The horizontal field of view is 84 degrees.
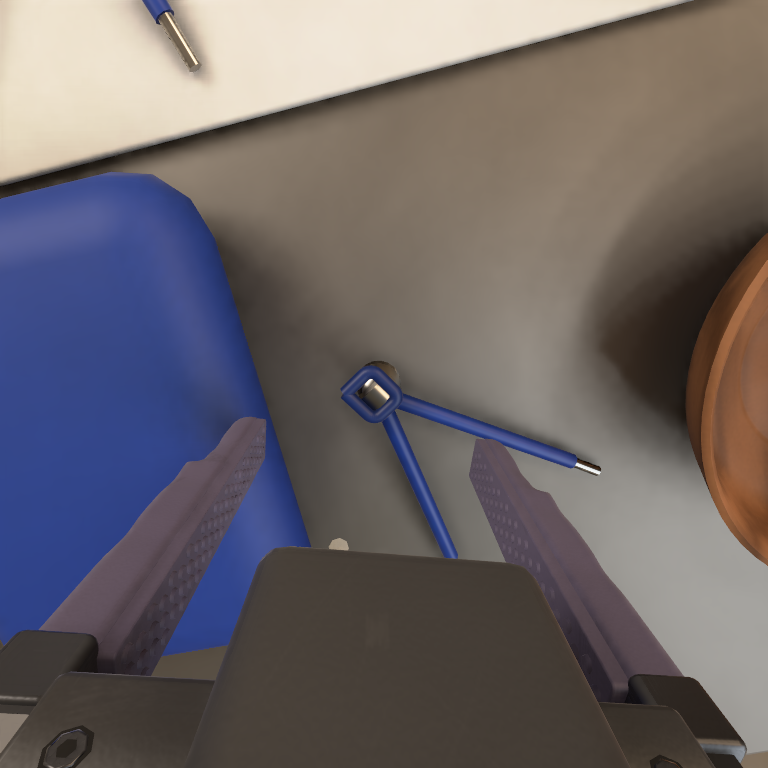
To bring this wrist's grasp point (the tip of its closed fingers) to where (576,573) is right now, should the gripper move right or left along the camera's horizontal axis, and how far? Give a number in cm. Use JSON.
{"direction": "right", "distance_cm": 4.9}

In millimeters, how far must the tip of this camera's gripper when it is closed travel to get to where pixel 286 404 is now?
68

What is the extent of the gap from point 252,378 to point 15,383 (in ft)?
0.28

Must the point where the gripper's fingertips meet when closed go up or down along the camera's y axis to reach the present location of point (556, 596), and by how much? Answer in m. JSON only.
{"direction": "down", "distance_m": 0.021}

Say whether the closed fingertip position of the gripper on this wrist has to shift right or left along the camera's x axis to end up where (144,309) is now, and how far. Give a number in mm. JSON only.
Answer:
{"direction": "left", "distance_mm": 80}

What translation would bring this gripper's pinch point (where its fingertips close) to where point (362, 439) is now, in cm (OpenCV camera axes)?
(-0.6, 0.4, 5.6)

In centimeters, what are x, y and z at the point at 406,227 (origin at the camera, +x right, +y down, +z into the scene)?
(1.0, -7.0, 19.2)

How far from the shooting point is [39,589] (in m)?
0.18

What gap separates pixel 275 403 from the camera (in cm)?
21.7

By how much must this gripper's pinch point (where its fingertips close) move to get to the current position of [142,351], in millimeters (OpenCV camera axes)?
(-82, -37, -12)

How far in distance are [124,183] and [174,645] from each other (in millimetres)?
198

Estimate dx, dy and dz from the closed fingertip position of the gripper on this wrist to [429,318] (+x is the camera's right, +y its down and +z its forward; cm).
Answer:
(2.7, -5.6, 3.7)

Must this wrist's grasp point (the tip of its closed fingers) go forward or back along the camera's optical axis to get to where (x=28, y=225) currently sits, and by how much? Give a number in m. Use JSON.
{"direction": "back", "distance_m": 0.023}

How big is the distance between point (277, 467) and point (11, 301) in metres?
0.11

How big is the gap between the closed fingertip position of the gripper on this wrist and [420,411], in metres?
0.04

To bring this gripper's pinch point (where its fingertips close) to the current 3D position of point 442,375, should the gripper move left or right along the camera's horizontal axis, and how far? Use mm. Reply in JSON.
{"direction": "right", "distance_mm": 35}

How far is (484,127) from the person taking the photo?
180 millimetres

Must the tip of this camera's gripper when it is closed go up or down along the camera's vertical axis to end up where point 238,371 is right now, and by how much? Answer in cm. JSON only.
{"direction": "up", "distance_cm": 3.0}

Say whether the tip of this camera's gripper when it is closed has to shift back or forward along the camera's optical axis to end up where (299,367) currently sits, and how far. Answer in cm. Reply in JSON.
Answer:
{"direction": "forward", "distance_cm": 4.4}

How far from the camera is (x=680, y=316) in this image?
204 mm
